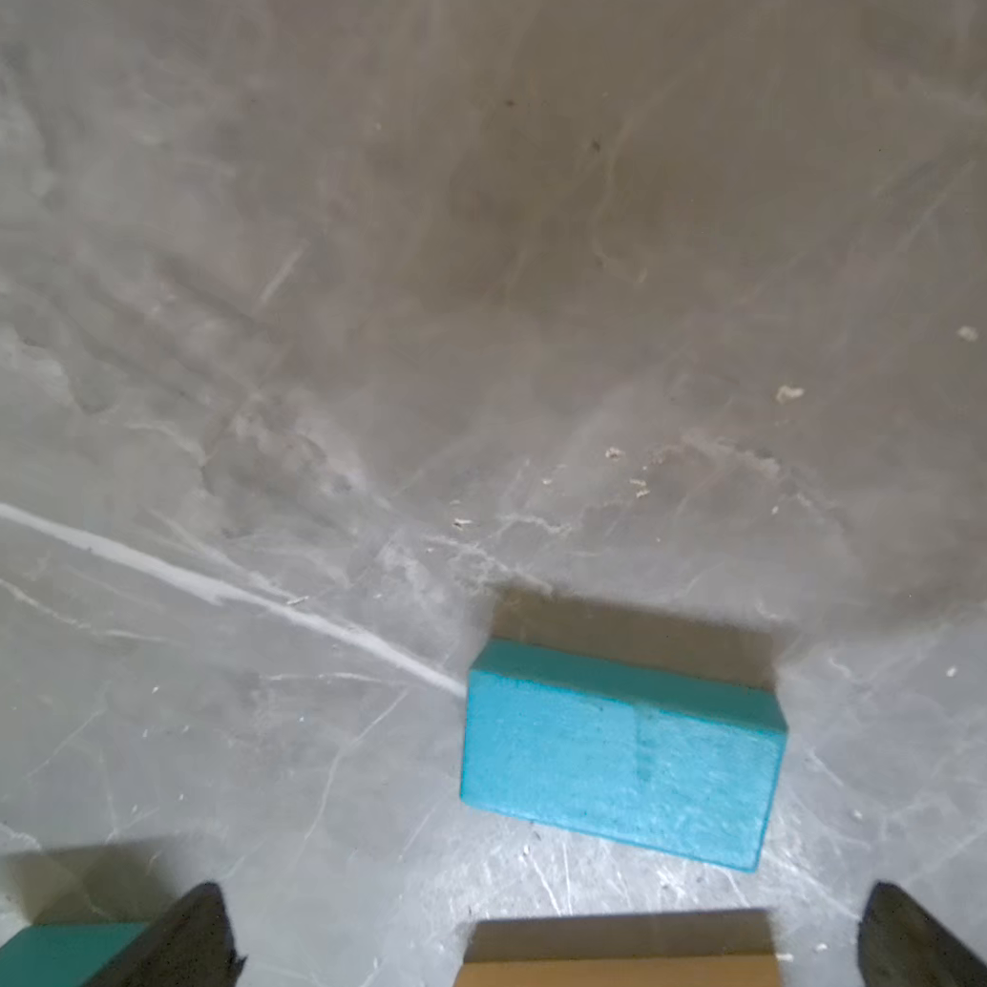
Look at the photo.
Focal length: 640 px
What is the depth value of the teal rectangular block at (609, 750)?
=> about 12.4 centimetres
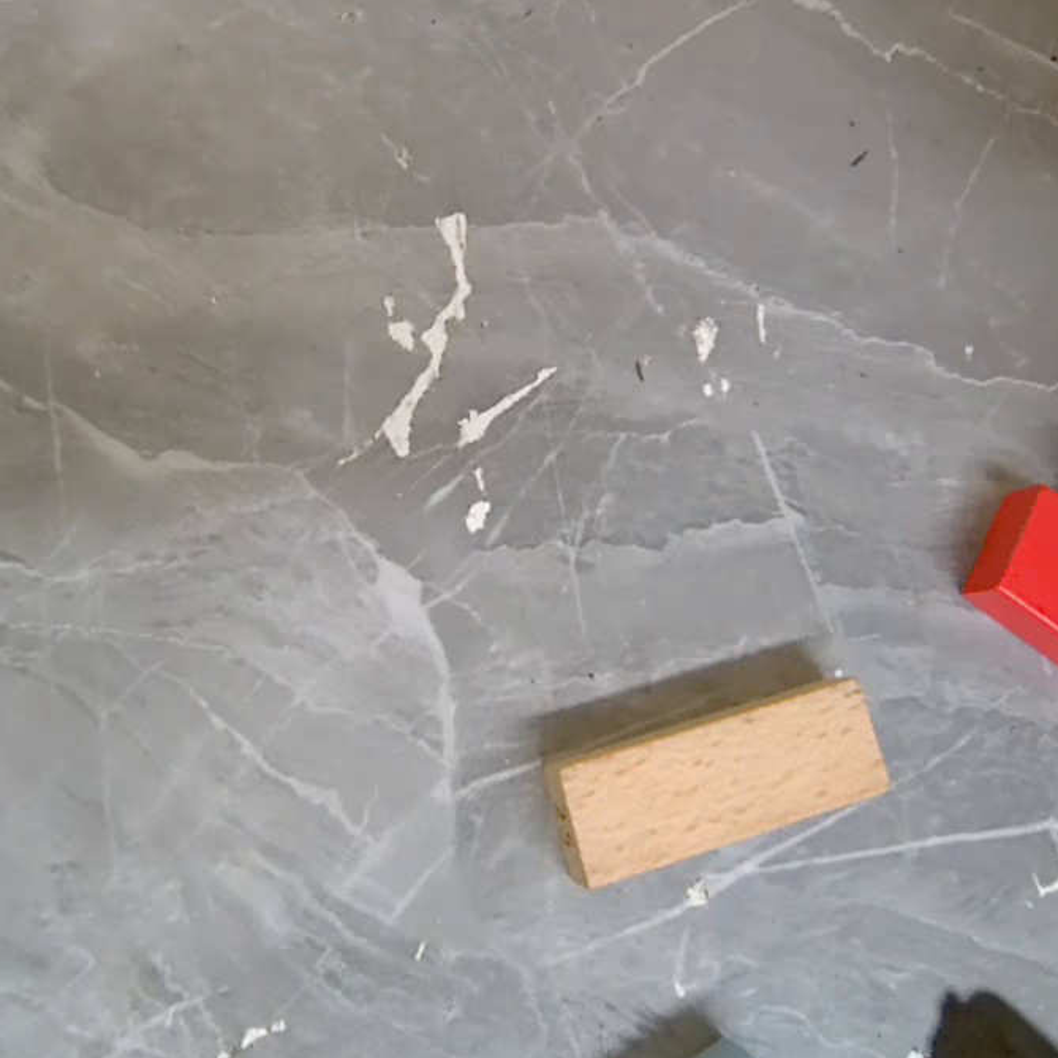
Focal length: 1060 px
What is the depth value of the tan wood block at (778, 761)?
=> about 23.7 centimetres
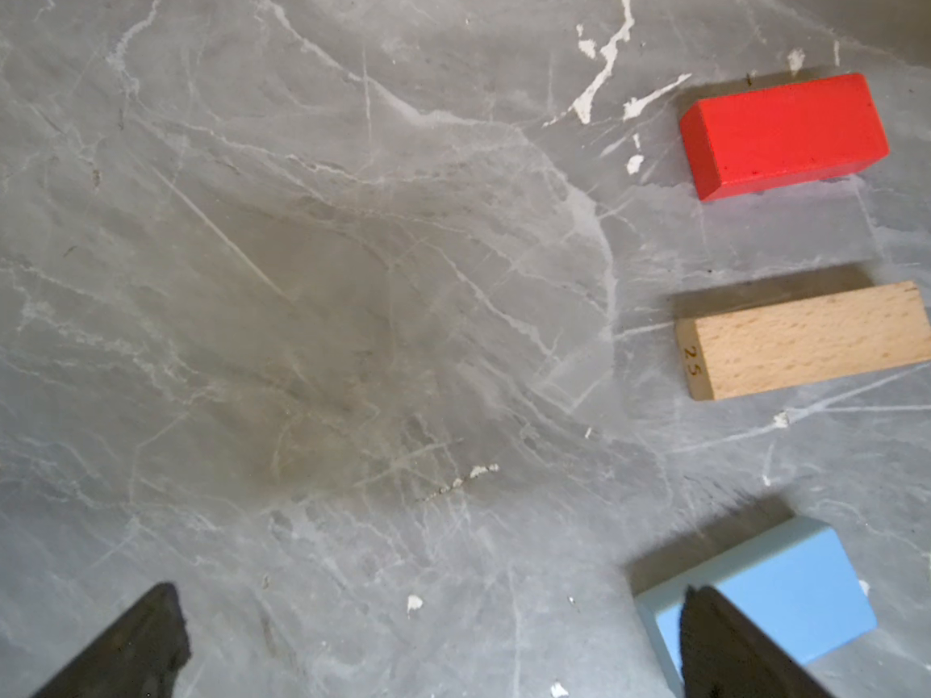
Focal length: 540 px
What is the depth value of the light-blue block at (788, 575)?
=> about 15.5 centimetres
